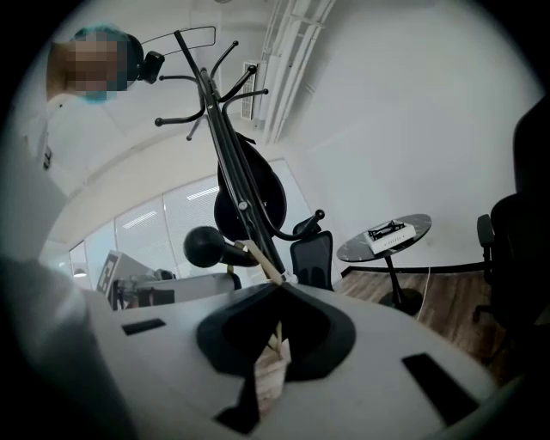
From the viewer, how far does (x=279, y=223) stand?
210mm

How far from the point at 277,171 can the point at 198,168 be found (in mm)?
1316

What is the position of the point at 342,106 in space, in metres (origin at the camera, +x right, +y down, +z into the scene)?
(0.760, -1.324, 1.167)

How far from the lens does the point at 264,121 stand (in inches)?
83.40

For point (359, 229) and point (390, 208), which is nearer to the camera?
point (390, 208)

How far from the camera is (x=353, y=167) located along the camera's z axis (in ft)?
4.616

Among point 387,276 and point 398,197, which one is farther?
point 387,276

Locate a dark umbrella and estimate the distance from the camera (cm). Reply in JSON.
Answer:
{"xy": [271, 193], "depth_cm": 23.2}

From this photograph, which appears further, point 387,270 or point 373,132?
point 387,270

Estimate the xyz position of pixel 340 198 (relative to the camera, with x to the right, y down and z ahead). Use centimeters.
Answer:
(89.9, -27.8, 175.9)

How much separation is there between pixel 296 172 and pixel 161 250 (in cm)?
248.3

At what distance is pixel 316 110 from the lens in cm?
151.9

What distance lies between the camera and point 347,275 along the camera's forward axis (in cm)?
200.5

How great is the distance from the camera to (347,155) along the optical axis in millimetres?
1424

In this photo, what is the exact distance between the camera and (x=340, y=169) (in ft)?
5.242

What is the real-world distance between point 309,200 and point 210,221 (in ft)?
5.250

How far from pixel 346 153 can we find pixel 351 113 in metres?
0.488

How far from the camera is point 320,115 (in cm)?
151.5
